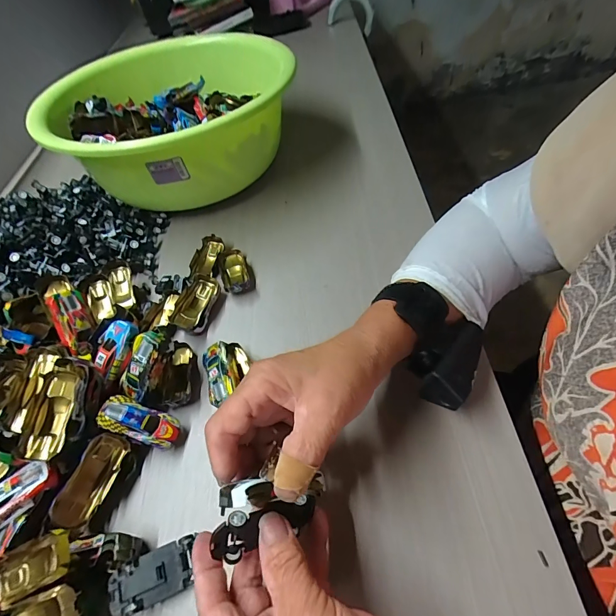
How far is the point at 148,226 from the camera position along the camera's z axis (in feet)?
1.546

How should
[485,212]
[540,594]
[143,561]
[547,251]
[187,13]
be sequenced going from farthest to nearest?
1. [187,13]
2. [485,212]
3. [547,251]
4. [143,561]
5. [540,594]

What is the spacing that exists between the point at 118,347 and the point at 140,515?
5.27 inches

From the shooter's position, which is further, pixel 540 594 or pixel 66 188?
pixel 66 188

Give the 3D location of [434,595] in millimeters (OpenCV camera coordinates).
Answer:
(80, 181, 227)

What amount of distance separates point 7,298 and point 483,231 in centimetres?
44.3

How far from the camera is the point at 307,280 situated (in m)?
0.397

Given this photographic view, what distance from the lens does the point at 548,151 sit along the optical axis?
25.7 cm

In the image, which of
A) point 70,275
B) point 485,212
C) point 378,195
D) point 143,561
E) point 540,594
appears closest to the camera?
point 540,594

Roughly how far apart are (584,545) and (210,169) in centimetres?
47.7

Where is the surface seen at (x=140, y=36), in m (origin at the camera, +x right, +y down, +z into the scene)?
(-0.467, -0.758, 1.004)

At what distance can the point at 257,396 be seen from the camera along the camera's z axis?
20.9cm

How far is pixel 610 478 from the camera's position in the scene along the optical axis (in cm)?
20.2

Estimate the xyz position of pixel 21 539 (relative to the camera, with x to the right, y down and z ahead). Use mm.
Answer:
(-198, 160, 249)

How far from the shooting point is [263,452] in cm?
23.4

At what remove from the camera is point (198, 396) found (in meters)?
0.328

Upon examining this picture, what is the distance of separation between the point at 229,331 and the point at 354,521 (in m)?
0.204

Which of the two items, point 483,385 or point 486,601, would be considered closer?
point 486,601

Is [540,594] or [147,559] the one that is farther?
[147,559]

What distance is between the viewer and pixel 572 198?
230 mm

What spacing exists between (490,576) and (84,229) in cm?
52.2

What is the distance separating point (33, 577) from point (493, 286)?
1.292 feet

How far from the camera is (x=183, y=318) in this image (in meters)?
0.367
